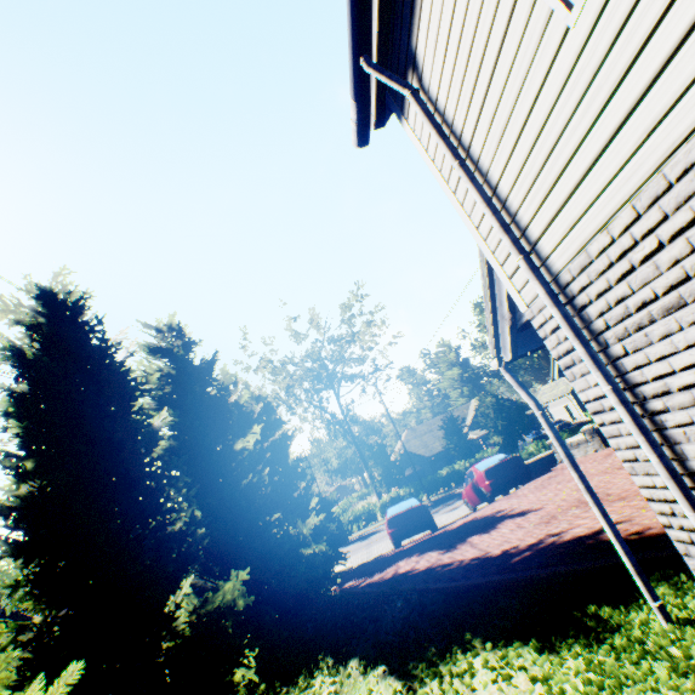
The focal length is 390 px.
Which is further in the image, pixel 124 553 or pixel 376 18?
pixel 124 553

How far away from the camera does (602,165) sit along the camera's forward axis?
8.52 feet

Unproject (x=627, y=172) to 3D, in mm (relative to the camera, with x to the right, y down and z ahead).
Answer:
(1677, -1040, 2455)

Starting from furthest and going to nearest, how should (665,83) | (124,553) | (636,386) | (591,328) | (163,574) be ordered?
(124,553), (163,574), (591,328), (636,386), (665,83)

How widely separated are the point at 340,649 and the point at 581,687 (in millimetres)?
4484

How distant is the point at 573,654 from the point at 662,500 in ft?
7.98

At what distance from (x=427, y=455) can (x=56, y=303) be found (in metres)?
46.3

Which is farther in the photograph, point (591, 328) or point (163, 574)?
point (163, 574)

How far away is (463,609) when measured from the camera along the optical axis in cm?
638

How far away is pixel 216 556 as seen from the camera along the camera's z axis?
1016cm

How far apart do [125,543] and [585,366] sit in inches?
297

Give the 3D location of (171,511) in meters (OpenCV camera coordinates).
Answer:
(-3.16, 2.95, 6.70)

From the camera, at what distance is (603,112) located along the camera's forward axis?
2.45 metres

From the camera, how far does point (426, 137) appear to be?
14.9 feet

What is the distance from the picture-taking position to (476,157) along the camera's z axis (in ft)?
12.5

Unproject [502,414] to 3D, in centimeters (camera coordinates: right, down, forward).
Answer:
(1111, 492, 2831)

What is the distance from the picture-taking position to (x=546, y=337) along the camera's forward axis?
12.8ft

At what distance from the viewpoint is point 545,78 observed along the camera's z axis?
274cm

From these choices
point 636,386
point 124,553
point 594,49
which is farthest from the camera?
point 124,553

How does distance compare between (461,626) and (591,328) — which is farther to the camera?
(461,626)

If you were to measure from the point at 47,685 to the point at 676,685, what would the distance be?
6.55 metres

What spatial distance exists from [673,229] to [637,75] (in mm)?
848

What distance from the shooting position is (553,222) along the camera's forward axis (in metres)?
3.19
